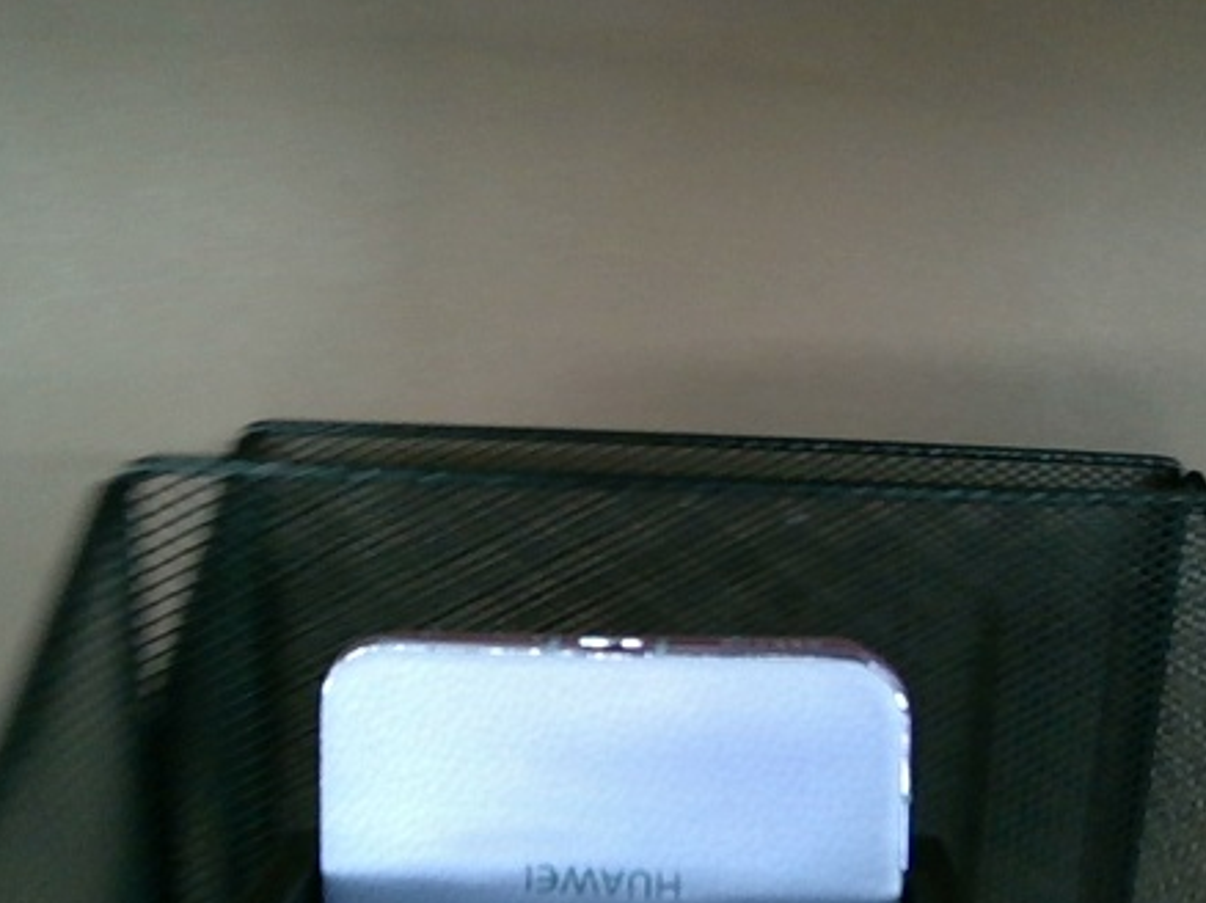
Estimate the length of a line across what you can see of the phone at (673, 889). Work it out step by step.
True span: about 7.4 cm
Edge pixels: (323, 889), (904, 889)
Span in the image = 904 - 323 = 581 px
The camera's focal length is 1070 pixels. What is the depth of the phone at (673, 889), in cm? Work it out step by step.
Distance = focal length * true span / span in the image = 1070 * 7.4 / 581 = 13.6 cm
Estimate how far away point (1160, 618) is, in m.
0.293
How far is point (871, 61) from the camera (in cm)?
26.6
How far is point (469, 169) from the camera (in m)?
0.258
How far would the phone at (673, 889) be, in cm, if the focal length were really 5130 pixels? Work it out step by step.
Distance = focal length * true span / span in the image = 5130 * 7.4 / 581 = 65.3 cm
